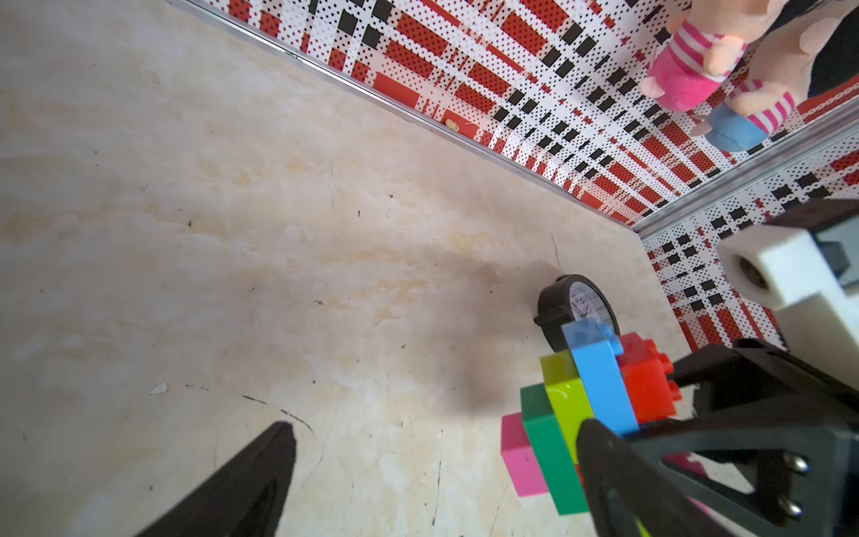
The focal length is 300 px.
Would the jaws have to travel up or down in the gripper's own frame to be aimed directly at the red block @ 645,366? down
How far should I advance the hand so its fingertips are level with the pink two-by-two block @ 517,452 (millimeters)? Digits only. 54
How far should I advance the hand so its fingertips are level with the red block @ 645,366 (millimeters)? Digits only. 53
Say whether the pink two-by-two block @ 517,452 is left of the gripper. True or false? False.
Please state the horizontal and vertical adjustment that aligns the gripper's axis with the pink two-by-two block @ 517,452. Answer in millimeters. 51 to the right, 90 down
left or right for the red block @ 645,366 right
